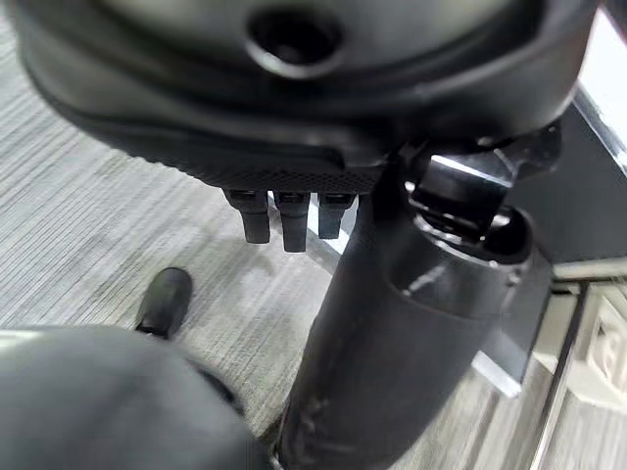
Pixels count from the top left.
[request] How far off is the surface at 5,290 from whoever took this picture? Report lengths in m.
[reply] 0.457 m
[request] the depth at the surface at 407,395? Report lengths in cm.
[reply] 8.0 cm
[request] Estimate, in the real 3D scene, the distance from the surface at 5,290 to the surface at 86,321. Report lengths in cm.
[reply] 12.4 cm
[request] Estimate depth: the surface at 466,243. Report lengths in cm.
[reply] 6.2 cm
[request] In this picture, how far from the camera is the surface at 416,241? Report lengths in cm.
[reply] 6.1 cm
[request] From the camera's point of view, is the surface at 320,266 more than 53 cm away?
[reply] Yes
